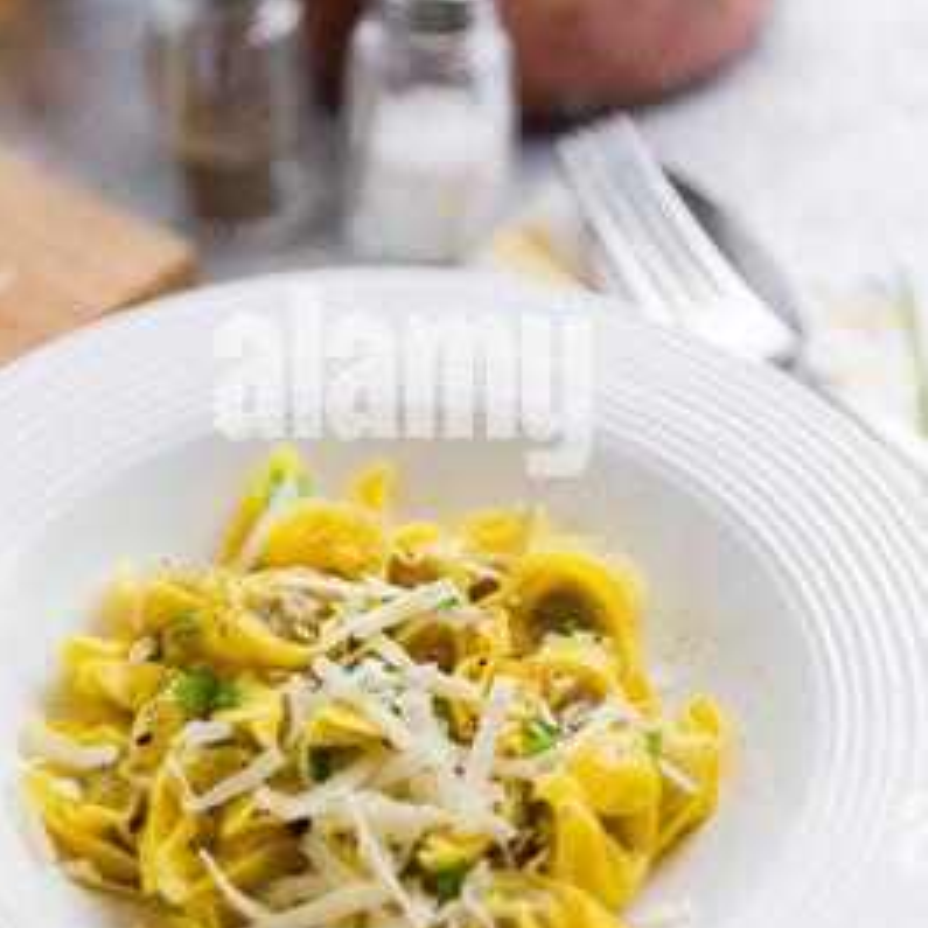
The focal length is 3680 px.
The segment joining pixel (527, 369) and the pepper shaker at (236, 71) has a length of 16 cm.
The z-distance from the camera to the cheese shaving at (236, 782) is 82 cm.
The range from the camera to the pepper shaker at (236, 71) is 104 cm.
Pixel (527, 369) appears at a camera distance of 94 cm.
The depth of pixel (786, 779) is 83 cm.
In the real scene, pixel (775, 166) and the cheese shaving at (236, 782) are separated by 34 cm, point to point.
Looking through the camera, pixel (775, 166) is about 109 cm away.
